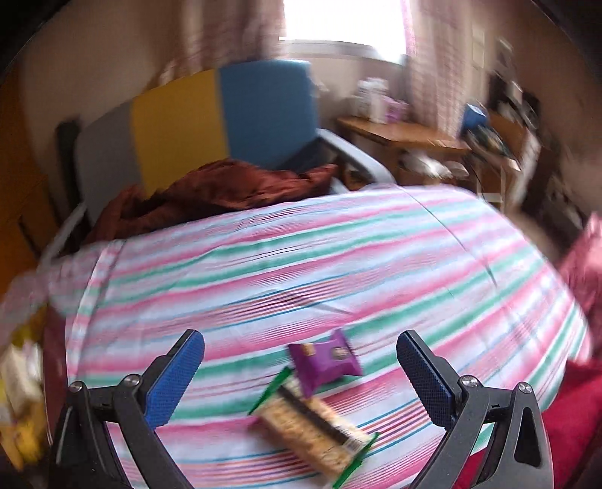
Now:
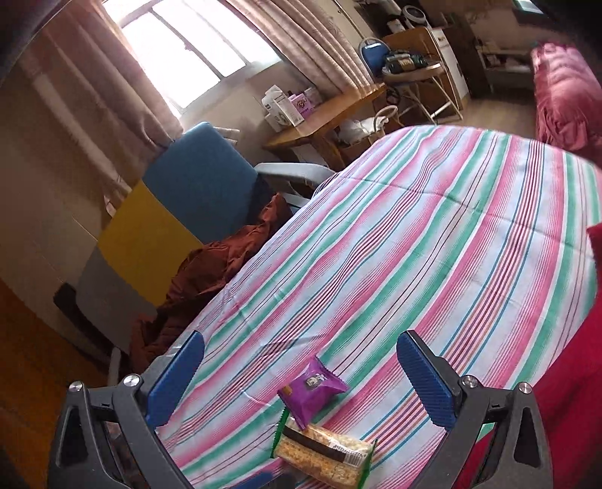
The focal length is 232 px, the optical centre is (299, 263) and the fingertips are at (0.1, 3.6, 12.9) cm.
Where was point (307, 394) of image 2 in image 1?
[328, 363]
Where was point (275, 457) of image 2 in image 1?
[252, 415]
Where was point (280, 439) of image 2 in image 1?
[270, 399]
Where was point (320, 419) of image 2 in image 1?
[319, 392]
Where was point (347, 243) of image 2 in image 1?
[397, 248]
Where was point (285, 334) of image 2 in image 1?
[307, 291]
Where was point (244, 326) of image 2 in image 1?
[259, 259]
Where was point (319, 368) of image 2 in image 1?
[343, 343]
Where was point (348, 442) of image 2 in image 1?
[348, 426]
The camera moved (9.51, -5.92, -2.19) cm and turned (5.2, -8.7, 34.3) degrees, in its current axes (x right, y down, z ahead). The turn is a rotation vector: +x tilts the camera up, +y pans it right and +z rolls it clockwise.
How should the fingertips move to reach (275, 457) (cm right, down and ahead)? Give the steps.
Same point in image 1: (252, 415)
Lens distortion: too large to triangulate
Depth ≈ 17.3 cm
Right of the camera ≈ -2.5 cm
Down from the camera ≈ 19.6 cm
From the fingertips = (right, down, depth) − fingertips = (-2.5, 19.6, 17.3) − (0.1, 3.6, 12.9) = (-2.6, 16.0, 4.4) cm
Would the fingertips close on that exact spot? no
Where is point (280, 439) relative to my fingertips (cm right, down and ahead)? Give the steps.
Same point in image 1: (270, 399)
Lens distortion: too large to triangulate
Depth ≈ 18.1 cm
Right of the camera ≈ -1.9 cm
Down from the camera ≈ 17.5 cm
From the fingertips = (right, down, depth) − fingertips = (-1.9, 17.5, 18.1) − (0.1, 3.6, 12.9) = (-2.0, 13.9, 5.2) cm
Would the fingertips close on that exact spot? no
